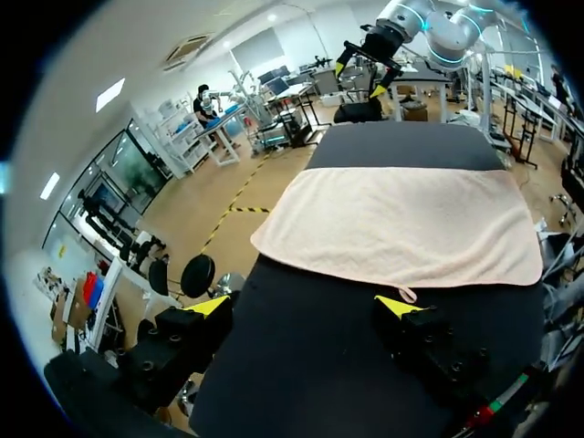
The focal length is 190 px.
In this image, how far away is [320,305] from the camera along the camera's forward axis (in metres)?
0.321

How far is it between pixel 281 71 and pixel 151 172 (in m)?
3.864

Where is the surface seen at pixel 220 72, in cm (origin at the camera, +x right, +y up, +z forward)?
(-184.9, 358.0, 315.8)

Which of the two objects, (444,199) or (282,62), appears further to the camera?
(282,62)

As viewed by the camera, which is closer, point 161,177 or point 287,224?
point 287,224

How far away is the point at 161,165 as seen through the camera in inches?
142.70

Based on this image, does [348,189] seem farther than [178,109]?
No

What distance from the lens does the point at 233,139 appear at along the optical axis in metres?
3.692

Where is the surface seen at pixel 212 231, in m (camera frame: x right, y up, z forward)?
(-0.919, -0.056, 1.888)

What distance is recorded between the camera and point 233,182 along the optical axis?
2.366m

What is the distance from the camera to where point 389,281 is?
0.296m

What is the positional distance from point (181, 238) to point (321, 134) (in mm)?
2217

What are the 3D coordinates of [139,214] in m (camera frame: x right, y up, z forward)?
(-3.737, 0.260, 3.352)

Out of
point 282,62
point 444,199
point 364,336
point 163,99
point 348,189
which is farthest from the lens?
point 282,62

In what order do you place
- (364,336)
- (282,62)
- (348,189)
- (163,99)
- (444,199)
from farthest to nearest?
(282,62), (163,99), (348,189), (444,199), (364,336)

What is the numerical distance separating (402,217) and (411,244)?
0.068 metres

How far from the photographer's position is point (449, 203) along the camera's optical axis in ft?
1.105

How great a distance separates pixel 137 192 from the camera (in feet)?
10.762

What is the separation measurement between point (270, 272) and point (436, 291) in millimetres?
331

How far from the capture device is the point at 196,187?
2803 millimetres

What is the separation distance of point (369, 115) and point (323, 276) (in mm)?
1712

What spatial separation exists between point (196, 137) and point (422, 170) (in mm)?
3005

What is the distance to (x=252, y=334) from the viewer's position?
0.324 metres
